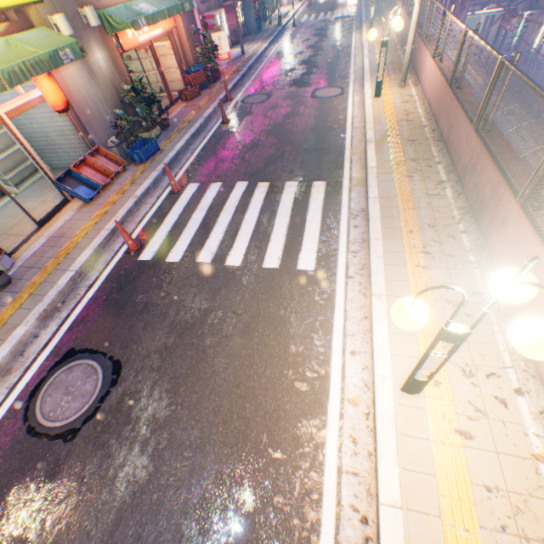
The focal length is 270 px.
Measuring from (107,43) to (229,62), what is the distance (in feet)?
33.2

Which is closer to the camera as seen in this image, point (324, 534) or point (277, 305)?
point (324, 534)

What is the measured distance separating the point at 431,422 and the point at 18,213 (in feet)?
36.8

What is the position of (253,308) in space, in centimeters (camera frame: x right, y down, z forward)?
(-34, 68, 500)

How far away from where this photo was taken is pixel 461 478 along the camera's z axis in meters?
2.94

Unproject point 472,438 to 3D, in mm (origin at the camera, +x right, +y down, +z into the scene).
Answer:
(2327, 1932, 3162)

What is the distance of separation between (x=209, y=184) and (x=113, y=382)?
5.81m

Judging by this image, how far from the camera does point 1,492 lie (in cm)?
364

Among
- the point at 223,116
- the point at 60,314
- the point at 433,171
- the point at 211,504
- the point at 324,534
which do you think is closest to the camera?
the point at 324,534

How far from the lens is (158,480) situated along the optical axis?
11.4 ft

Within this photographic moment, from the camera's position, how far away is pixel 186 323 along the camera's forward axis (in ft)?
16.4

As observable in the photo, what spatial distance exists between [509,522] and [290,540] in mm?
2215

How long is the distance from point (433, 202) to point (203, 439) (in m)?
6.24

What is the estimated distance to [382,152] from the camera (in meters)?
7.53

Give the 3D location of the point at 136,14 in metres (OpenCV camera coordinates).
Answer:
(-4.59, -8.73, 9.20)

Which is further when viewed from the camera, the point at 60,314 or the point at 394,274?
the point at 60,314

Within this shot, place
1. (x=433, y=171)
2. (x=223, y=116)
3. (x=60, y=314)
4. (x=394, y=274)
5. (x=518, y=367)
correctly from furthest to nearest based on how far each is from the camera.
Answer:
(x=223, y=116), (x=433, y=171), (x=60, y=314), (x=394, y=274), (x=518, y=367)

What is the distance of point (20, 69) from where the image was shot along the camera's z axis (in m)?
5.77

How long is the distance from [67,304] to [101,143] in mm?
6073

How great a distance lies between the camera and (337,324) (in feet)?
15.0

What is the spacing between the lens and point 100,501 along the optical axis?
3426 millimetres

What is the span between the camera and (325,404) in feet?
12.5

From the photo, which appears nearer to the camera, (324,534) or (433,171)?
(324,534)
